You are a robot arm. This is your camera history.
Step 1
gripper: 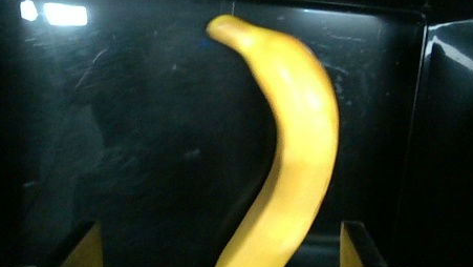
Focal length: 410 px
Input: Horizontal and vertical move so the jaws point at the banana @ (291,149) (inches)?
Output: About 1.4 inches right and 0.8 inches up.
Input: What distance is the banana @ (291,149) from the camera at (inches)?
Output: It's about 9.3 inches away.
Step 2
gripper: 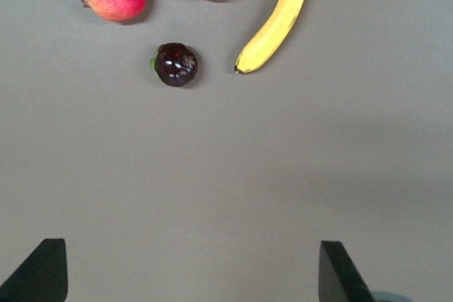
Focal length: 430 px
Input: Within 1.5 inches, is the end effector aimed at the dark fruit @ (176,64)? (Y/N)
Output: N
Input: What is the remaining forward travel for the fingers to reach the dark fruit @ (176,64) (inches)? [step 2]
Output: Roughly 16.6 inches ahead of the tips.
